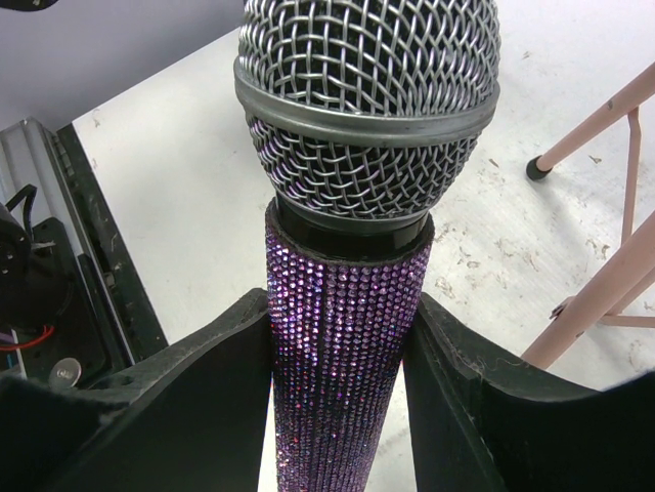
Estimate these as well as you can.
Query: How far from the camera would you say pixel [292, 320] is, in centimetres?
Result: 10.5
Query: Less than 99 centimeters between the lens and pixel [168, 25]?
Result: yes
Query: Please compute the straight-line distance between pixel [306, 105] and pixel [142, 277]. [centimetres]
Result: 41.7
Query: Give the depth of pixel [450, 424] relative to the camera. [centimetres]
Result: 8.0
Query: Roughly how far is pixel [168, 25] from pixel [450, 424] in the actual scene, in centimetres?
Result: 65.0
Query: Pixel [142, 277] and pixel [405, 432]: which of them is farther from the lens?
Result: pixel [142, 277]
Query: What depth would a depth sensor at the camera report for pixel [551, 30], in centimetres?
Result: 49.2
Query: depth from camera for pixel [306, 105]
[centimetres]
Result: 6.9
